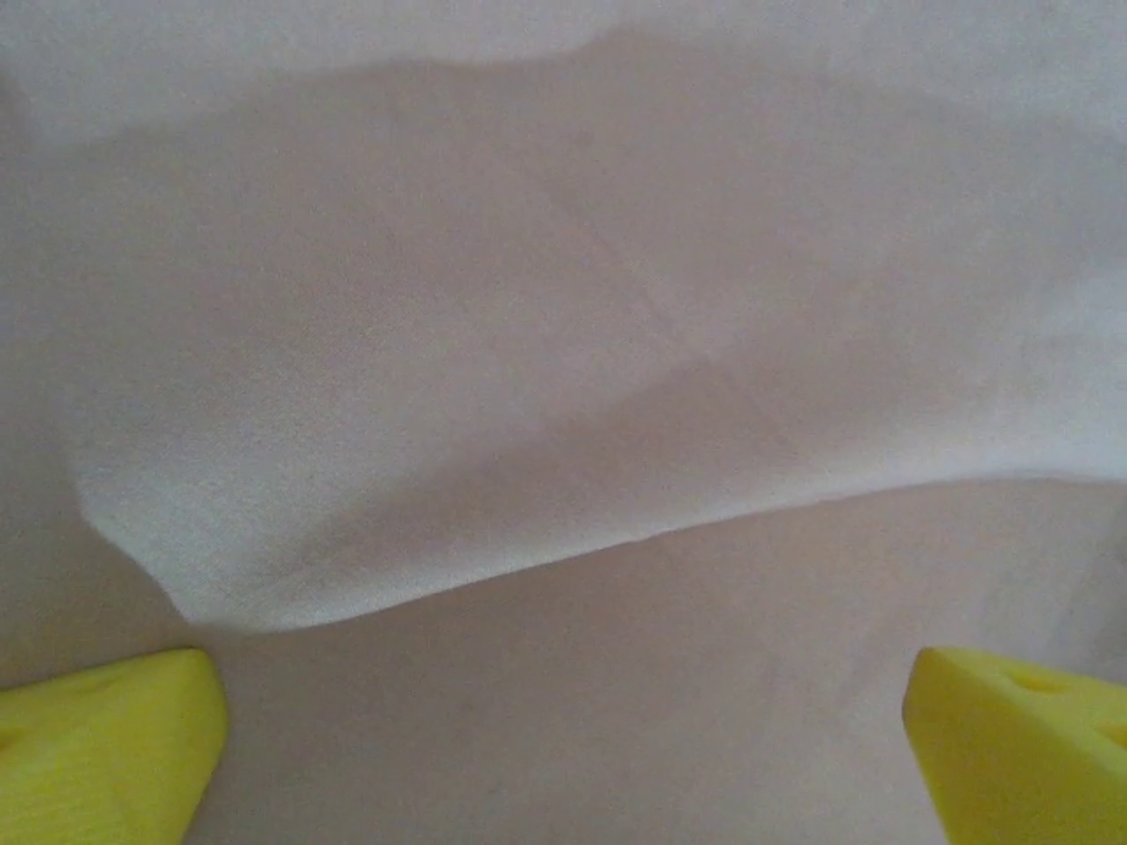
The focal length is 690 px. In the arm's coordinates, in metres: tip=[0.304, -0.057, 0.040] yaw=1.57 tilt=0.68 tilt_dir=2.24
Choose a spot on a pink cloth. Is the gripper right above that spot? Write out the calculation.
Pink cloth: at (529, 351)
Spot straight below the gripper: (484, 636)
Offset right in the picture ≈ 0.008 m
Offset up in the picture ≈ 0.046 m
Picture right, in the arm's axes = (cos(yaw), sin(yaw)) = (cos(1.57), sin(1.57)) = (0.001, 1.000)
Picture up, in the arm's axes = (-sin(yaw), cos(yaw)) = (-1.000, 0.001)
Move = offset right × picture right + offset up × picture up = 0.008 × (0.001, 1.000) + 0.046 × (-1.000, 0.001) = (-0.046, 0.008) m
Goal = tip + move = (0.304, -0.057) + (-0.046, 0.008) = (0.258, -0.049) m
Length of the move = √((-0.046)² + 0.008²) = 0.047 m
Lined up (within 0.02 m)? 0.047 ≥ 0.02, so no
